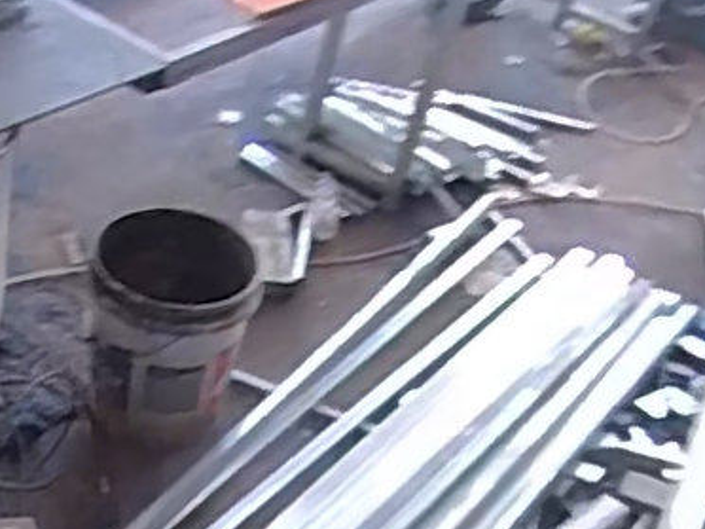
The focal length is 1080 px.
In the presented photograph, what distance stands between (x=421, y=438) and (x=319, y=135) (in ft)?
2.842

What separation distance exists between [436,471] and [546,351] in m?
0.414

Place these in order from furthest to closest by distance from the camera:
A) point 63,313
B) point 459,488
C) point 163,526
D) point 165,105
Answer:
point 165,105, point 63,313, point 459,488, point 163,526

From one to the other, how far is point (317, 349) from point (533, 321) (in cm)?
47.8

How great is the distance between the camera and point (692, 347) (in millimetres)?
2282

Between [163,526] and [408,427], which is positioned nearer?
[163,526]

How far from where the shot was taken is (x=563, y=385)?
213.2 centimetres

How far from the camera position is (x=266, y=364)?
6.765ft

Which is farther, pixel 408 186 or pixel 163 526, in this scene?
pixel 408 186

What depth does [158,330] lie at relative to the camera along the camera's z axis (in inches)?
67.40

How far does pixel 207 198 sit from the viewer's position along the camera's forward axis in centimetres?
254.8

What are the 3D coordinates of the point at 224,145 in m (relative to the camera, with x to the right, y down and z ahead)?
(-0.320, -0.295, 2.679)

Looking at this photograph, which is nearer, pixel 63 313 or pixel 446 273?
pixel 63 313

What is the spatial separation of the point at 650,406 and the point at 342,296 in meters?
0.632

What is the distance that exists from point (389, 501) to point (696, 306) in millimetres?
988

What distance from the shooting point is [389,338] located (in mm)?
2168

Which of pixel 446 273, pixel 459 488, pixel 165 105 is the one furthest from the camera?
pixel 165 105

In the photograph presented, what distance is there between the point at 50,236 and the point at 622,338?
1.196 m

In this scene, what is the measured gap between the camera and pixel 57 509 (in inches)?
70.40

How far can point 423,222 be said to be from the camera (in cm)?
251.2

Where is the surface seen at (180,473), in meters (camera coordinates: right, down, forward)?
(-0.289, 0.353, 1.795)

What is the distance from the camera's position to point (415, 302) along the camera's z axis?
2287 mm

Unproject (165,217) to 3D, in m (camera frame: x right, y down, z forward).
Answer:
(-0.335, -0.085, 1.914)
